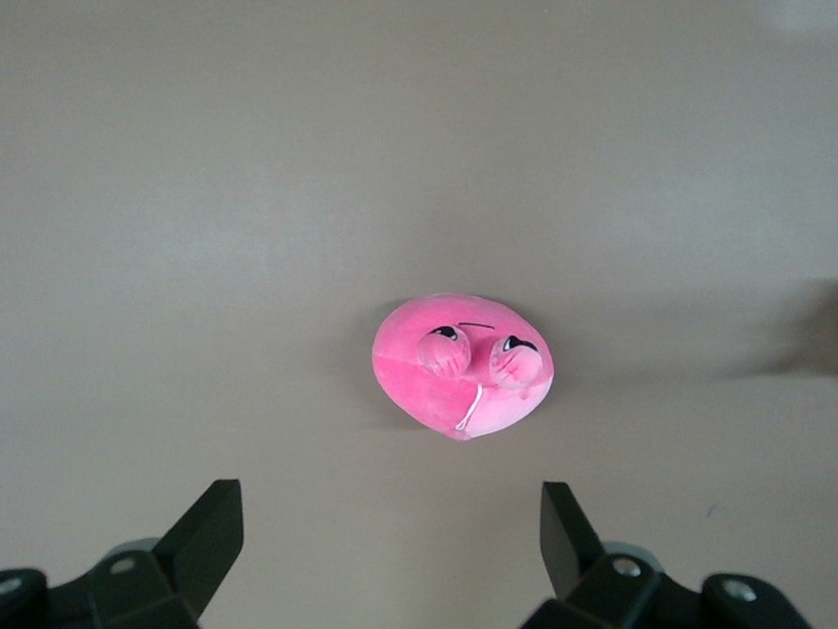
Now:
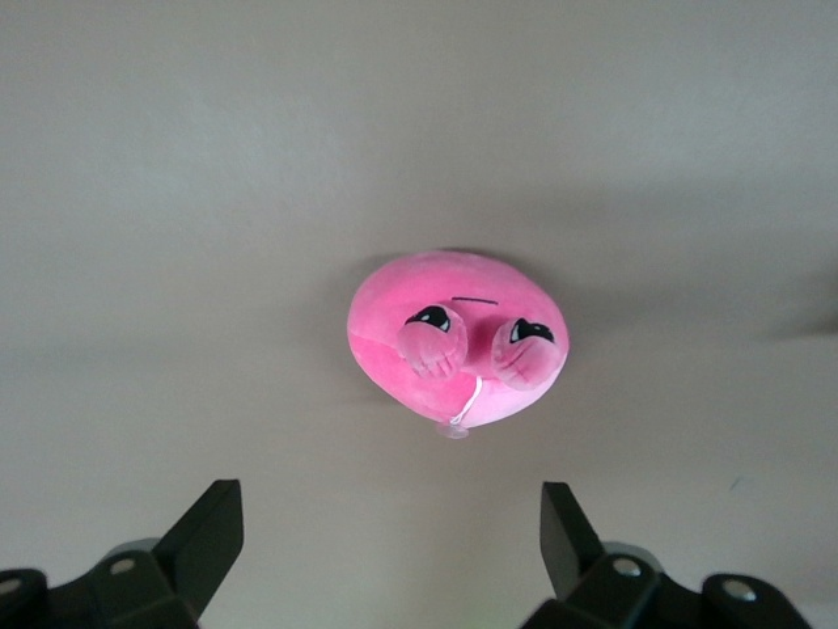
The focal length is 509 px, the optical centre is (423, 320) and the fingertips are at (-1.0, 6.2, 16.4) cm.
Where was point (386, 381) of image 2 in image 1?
[403, 395]
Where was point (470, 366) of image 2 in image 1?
[472, 375]
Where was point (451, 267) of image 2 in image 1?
[458, 302]
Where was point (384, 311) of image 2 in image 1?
[404, 334]
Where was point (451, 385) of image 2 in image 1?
[456, 393]
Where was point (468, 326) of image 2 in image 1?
[471, 342]
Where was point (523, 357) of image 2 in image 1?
[513, 360]
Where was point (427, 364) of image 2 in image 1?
[440, 363]
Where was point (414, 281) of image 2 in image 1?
[429, 311]
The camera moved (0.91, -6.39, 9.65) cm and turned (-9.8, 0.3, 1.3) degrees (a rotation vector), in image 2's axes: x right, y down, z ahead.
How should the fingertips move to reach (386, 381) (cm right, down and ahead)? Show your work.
In image 1: (403, 395)
Lens distortion: small
Without the rotation = (403, 395) rotated by (9.8, -0.3, -1.3) degrees = (401, 308)
Disparity in y = 308 - 381 = -73 px
Pixels from centre = 308 - 320 = -12 px
Depth = (focal length * move down - pixels from centre * move ahead) / disparity = (509 * (-6.39) - (-12) * 9.65) / (-73) = (-3252.51 - (-115.8)) / (-73) = -3136.71 / (-73) = 43.0 cm
Right of the camera = (x - centre x) * depth / focal length = (386 - 423) * 43.0 / 509 = -3.1 cm
Down from the camera = (y - centre y) * depth / focal length = (381 - 320) * 43.0 / 509 = 5.2 cm
Offset = (right, down, depth) - fingertips = (-3.1, 5.2, 43.0) - (-1.0, 6.2, 16.4) = (-2.1, -1.0, 26.6) cm
If I closed now, would that point be between the fingertips? no
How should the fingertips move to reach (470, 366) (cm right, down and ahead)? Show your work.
In image 1: (472, 375)
Lens distortion: small
Without the rotation = (472, 375) rotated by (9.8, -0.3, -1.3) degrees = (469, 287)
Disparity in y = 287 - 366 = -79 px
Pixels from centre = 287 - 320 = -33 px
Depth = (focal length * move down - pixels from centre * move ahead) / disparity = (509 * (-6.39) - (-33) * 9.65) / (-79) = (-3252.51 - (-318.45)) / (-79) = -2934.06 / (-79) = 37.1 cm
Right of the camera = (x - centre x) * depth / focal length = (470 - 423) * 37.1 / 509 = 3.4 cm
Down from the camera = (y - centre y) * depth / focal length = (366 - 320) * 37.1 / 509 = 3.4 cm
Offset = (right, down, depth) - fingertips = (3.4, 3.4, 37.1) - (-1.0, 6.2, 16.4) = (4.4, -2.8, 20.7) cm
If I closed now, would that point be between the fingertips? no
